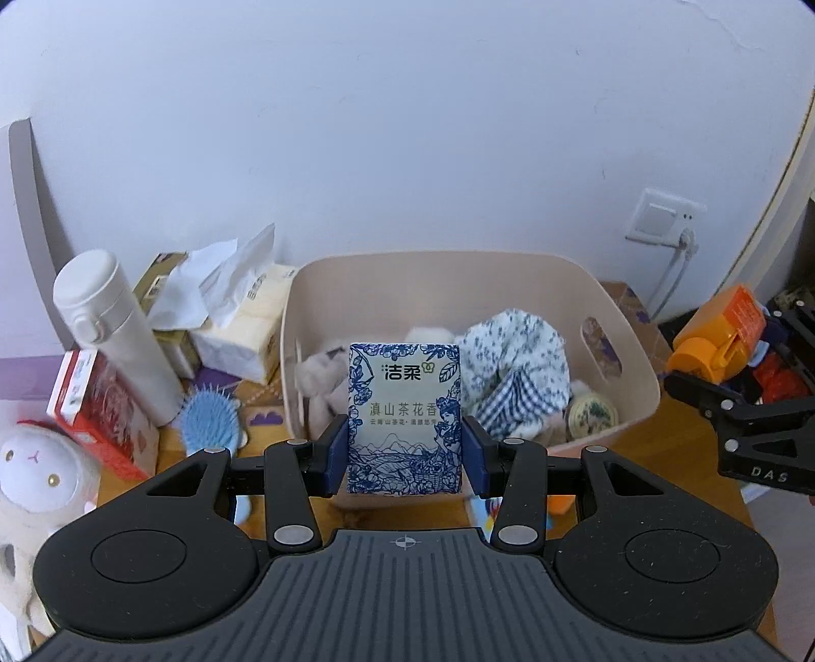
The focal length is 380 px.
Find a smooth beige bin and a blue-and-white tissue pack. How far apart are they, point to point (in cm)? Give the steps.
Smooth beige bin: pixel (375, 297), depth ≈ 37.2 cm
Blue-and-white tissue pack: pixel (403, 387), depth ≈ 14.2 cm
Difference across the image ≈ 6.2 cm
Depth difference = 37.2 - 14.2 = 23.0 cm
Distance = sqrt(difference across the image^2 + depth difference^2) = sqrt(6.2^2 + 23.0^2) = 23.8 cm
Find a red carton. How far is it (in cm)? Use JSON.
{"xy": [91, 405], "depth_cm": 20.1}
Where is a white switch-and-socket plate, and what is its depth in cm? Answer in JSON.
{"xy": [663, 215], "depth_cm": 46.7}
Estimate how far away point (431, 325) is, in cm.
41.6
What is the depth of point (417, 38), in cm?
27.6
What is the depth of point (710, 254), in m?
0.558
